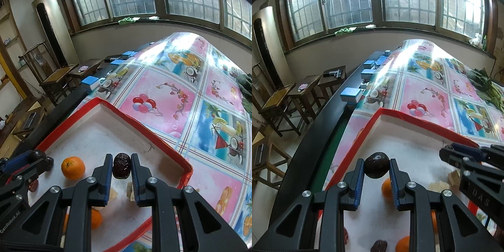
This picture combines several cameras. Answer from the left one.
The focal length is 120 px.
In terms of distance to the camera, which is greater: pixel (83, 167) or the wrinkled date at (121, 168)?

Pixel (83, 167) sits farther back.

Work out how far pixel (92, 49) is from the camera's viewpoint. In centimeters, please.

The depth is 138.5 cm.

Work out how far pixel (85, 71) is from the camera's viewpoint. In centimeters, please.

About 104.5 cm from the camera.

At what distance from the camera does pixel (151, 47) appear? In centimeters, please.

Pixel (151, 47) sits about 29.9 cm away.

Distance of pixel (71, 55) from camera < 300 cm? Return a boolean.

True

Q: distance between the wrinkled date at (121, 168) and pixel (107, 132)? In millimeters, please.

I'd say 100 mm.

